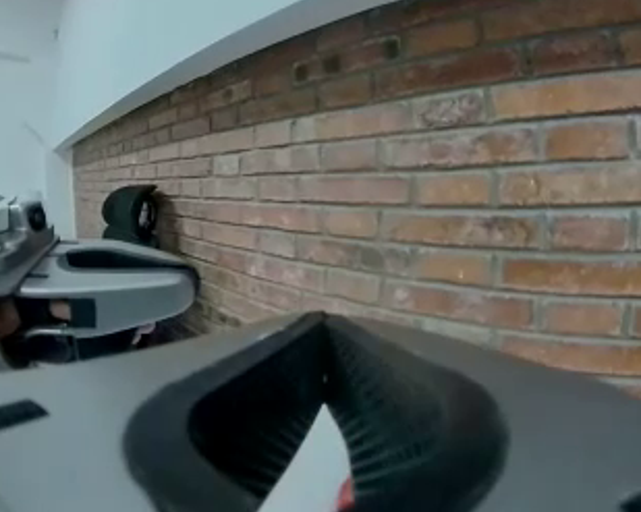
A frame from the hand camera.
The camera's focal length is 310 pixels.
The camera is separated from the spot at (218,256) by 82.6 cm.
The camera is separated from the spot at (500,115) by 34.9 cm.
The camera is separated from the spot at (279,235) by 66.3 cm.
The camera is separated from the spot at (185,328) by 105.6 cm.
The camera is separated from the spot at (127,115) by 109.6 cm.
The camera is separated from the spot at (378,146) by 47.4 cm.
